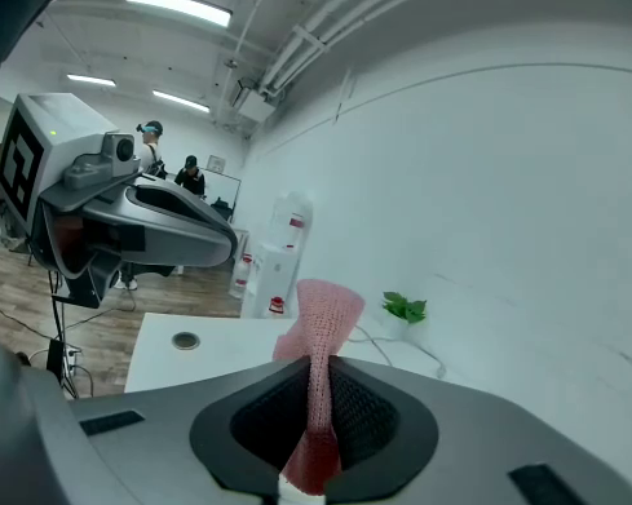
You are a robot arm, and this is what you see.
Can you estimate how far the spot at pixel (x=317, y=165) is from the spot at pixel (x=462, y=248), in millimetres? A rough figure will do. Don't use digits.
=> One thousand three hundred seventy-eight millimetres
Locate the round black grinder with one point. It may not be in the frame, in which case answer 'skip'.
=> skip
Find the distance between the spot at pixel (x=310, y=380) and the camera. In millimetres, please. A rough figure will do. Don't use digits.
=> Ninety-three millimetres
